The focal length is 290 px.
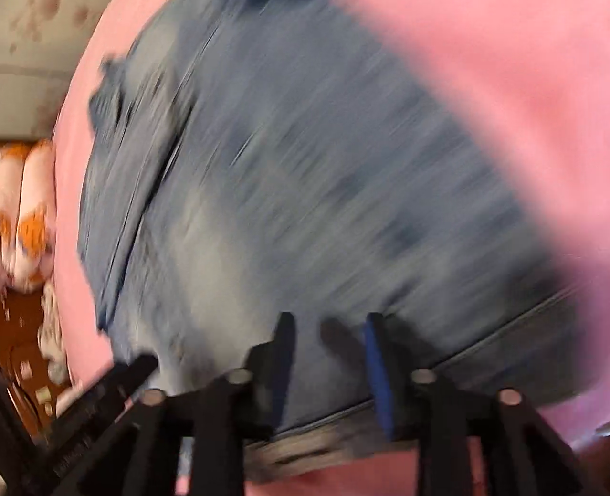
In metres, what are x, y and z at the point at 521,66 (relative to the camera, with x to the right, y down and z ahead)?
(0.102, -0.088, 0.091)

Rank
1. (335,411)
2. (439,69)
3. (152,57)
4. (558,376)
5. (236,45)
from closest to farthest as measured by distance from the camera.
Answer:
(558,376), (439,69), (335,411), (236,45), (152,57)

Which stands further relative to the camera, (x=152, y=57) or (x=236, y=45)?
(x=152, y=57)

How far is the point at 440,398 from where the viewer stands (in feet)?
0.214

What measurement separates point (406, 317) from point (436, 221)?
0.142 ft

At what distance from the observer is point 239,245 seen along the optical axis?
0.184m

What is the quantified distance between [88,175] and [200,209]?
415mm

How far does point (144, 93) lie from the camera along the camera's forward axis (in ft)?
0.918

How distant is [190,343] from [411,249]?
0.203 m

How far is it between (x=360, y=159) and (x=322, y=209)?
0.104 ft

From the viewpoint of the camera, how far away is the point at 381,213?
0.425ft

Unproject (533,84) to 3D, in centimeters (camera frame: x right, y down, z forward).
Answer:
(10.6, -7.8, 8.9)

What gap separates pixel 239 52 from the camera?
0.603 feet

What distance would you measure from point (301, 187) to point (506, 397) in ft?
0.438

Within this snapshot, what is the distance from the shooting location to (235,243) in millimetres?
186

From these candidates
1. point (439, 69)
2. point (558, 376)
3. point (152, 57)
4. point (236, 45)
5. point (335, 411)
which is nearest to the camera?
point (558, 376)

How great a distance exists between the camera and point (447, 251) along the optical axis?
4.41 inches

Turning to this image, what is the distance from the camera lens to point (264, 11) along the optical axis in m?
0.170

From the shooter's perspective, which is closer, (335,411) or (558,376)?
(558,376)

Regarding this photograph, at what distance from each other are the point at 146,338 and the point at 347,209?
293mm

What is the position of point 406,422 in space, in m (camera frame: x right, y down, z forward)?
(0.025, 0.045, 0.061)

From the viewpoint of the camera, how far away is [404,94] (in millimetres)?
120
